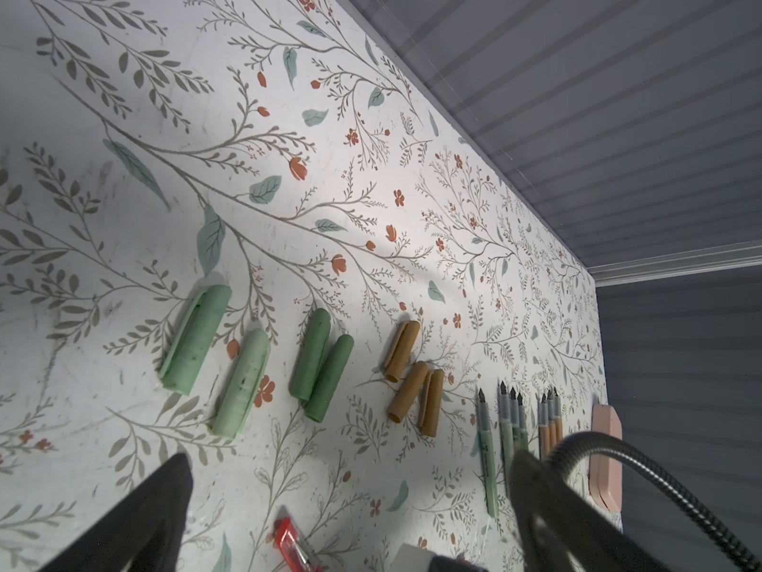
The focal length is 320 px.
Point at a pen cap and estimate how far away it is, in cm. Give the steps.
Position in the image: (194, 338)
Edge pixels: (177, 328), (211, 344)
Size in pixels = √((211 - 177)² + (344 - 328)²) = 38 px
Real size ≈ 1.9 cm
Depth = focal length × real size / size in pixels = 320 × 1.9 / 38 = 16.0 cm
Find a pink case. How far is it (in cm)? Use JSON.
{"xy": [600, 483], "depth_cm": 53.5}
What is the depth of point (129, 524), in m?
0.07
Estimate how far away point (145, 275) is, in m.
0.17
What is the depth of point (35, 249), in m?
0.14
